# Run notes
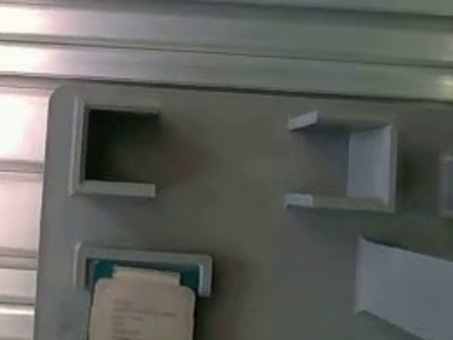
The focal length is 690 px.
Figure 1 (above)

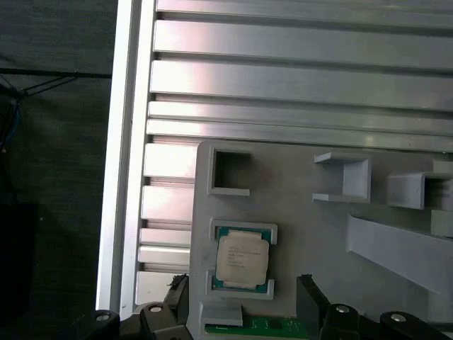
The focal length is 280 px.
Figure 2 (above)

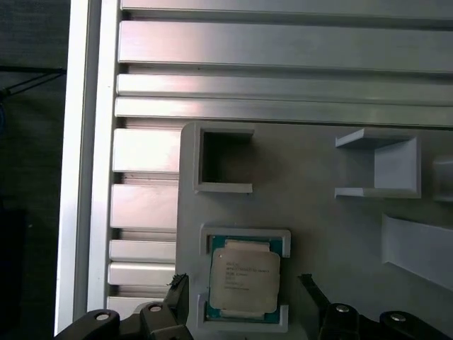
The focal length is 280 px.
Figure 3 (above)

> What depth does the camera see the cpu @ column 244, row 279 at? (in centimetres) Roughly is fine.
17 centimeters
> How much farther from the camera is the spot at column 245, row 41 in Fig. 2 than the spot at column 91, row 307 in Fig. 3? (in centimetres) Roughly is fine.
7 centimeters
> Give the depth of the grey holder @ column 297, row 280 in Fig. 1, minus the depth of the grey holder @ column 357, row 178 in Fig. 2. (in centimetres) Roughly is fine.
9 centimeters
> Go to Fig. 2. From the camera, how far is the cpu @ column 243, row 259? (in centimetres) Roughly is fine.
24 centimeters
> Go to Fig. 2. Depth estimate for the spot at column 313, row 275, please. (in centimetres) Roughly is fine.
25 centimeters
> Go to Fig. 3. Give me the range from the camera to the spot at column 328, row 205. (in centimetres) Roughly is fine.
19 centimeters
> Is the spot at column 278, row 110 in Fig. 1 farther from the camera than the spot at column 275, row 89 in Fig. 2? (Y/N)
Y
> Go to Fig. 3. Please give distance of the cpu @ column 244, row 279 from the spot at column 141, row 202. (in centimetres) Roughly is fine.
9 centimeters
